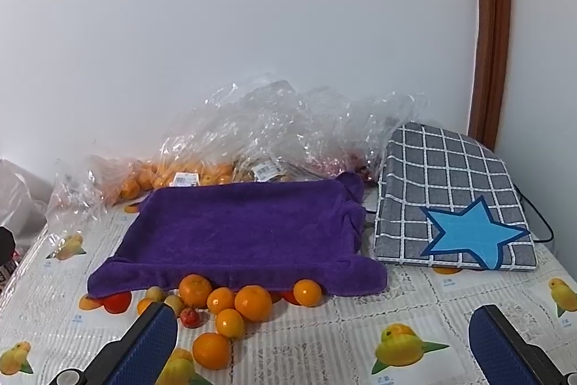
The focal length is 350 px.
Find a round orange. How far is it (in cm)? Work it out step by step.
Position in the image: (252, 302)
Edges: (253, 285), (253, 321)
Span in pixels = 321 − 285 = 36 px
True span ≈ 4.0 cm
Depth = focal length × true span / span in pixels = 350 × 4.0 / 36 = 38.9 cm
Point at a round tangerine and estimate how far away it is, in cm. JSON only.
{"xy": [221, 299], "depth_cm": 37.7}
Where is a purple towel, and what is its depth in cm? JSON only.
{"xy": [271, 236], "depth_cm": 50.7}
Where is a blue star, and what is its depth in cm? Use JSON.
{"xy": [471, 231], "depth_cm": 47.1}
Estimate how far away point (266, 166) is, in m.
0.625
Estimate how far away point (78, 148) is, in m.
0.654
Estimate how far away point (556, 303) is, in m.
0.361
